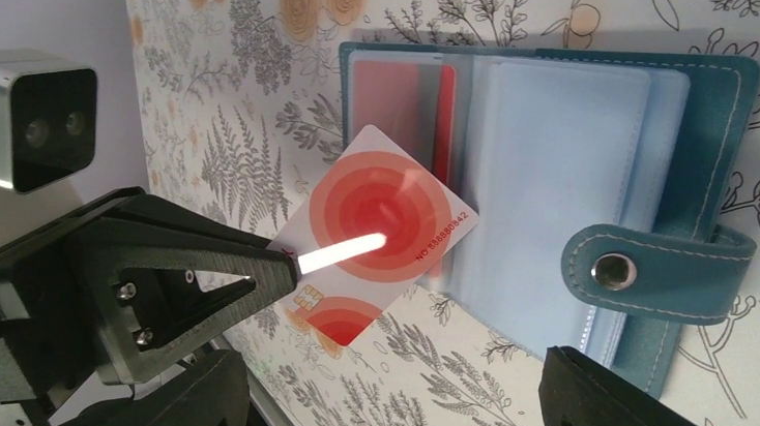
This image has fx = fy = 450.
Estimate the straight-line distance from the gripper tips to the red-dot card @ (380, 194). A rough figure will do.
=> 76mm
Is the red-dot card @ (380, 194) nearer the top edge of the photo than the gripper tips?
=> yes
